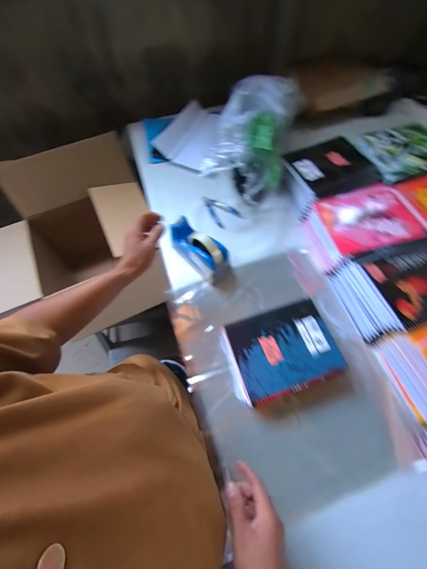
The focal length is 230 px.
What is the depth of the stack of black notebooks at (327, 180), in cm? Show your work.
Opposite edges: (295, 206), (376, 168)
Real size ≈ 24.3 cm
Apparent size = sqrt((376 - 295)^2 + (206 - 168)^2) = 89 px
Depth = focal length * real size / apparent size = 230 * 24.3 / 89 = 62.8 cm
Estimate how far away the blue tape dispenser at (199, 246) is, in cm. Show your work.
Opposite edges: (171, 224), (222, 276)
Real size ≈ 17.7 cm
Apparent size = sqrt((222 - 171)^2 + (276 - 224)^2) = 73 px
Depth = focal length * real size / apparent size = 230 * 17.7 / 73 = 55.8 cm
